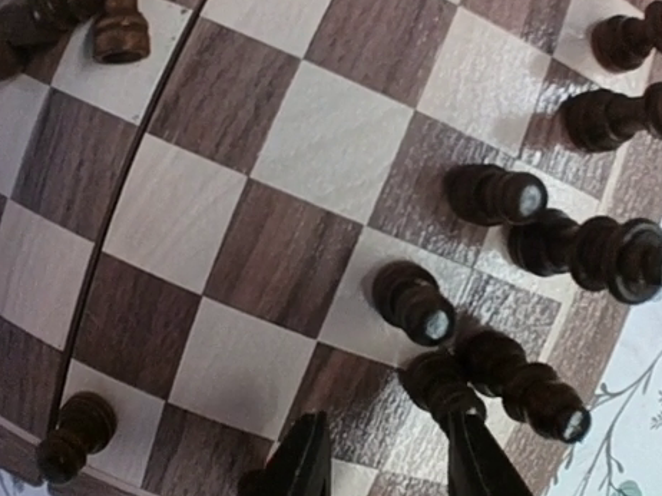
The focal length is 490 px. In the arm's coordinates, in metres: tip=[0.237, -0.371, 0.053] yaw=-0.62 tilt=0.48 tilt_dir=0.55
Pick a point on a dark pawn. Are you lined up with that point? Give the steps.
Dark pawn: pixel (85, 430)
Where the gripper would land: (372, 390)
Gap right in the picture ≈ -0.070 m
Gap up in the picture ≈ -0.005 m
Picture right, in the arm's axes = (cos(yaw), sin(yaw)) = (cos(-0.62), sin(-0.62)) = (0.814, -0.581)
Picture up, in the arm's axes = (-sin(yaw), cos(yaw)) = (0.581, 0.814)
Move = gap right * picture right + gap up * picture up = -0.070 * (0.814, -0.581) + (-0.005) * (0.581, 0.814) = (-0.060, 0.037) m
New position = tip + move = (0.237, -0.371) + (-0.060, 0.037) = (0.177, -0.334) m
Distance to move = sqrt((-0.060)^2 + 0.037^2) = 0.070 m
Lined up (within 0.02 m)? 0.070 >= 0.02, so no
